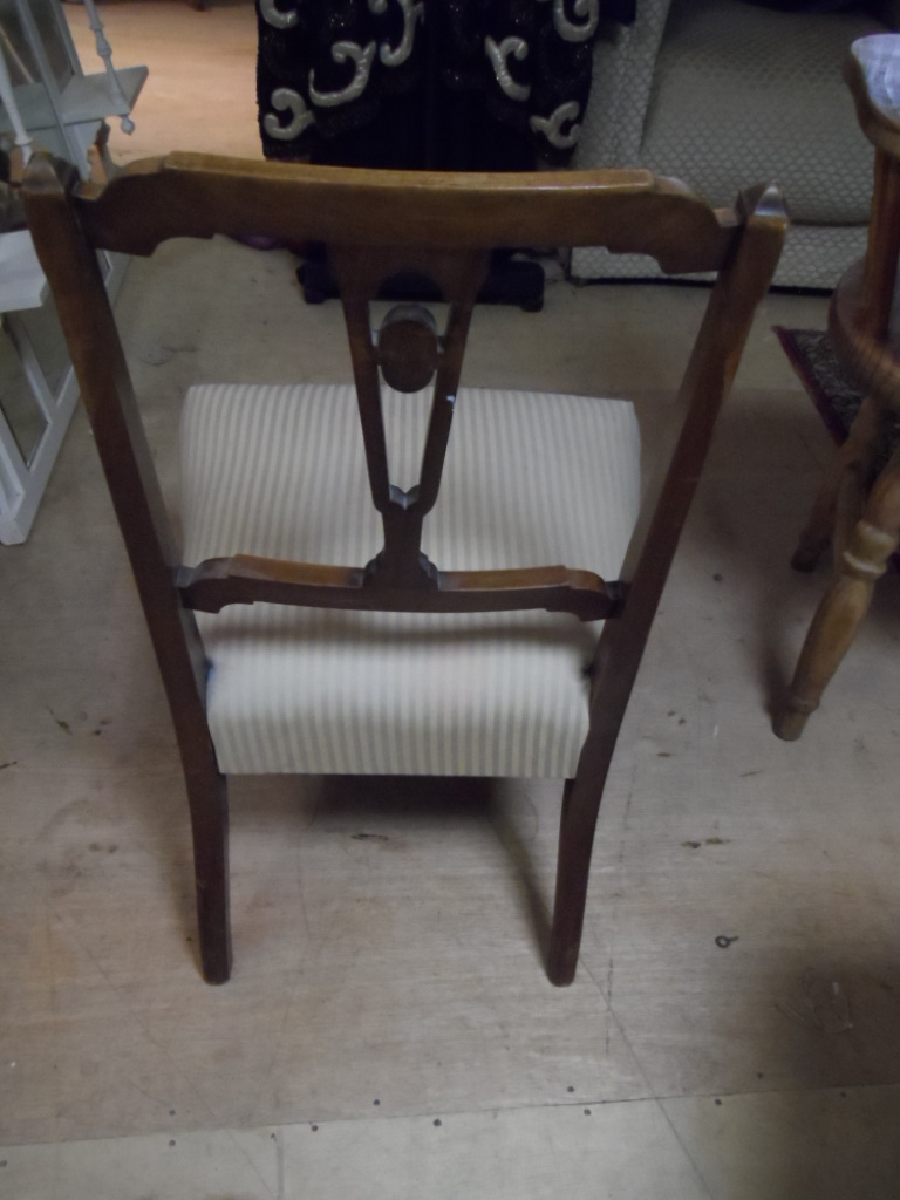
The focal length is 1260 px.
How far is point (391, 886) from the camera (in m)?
1.479
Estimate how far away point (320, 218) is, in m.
0.817
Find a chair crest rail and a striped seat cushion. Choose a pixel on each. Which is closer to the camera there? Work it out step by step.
Chair crest rail: pixel (399, 210), depth ≈ 81.0 cm
Striped seat cushion: pixel (404, 659), depth ≈ 112.0 cm
Depths: 81.0 < 112.0
Answer: chair crest rail
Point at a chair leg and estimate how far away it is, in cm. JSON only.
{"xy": [211, 868], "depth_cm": 130.1}
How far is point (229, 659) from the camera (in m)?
1.123
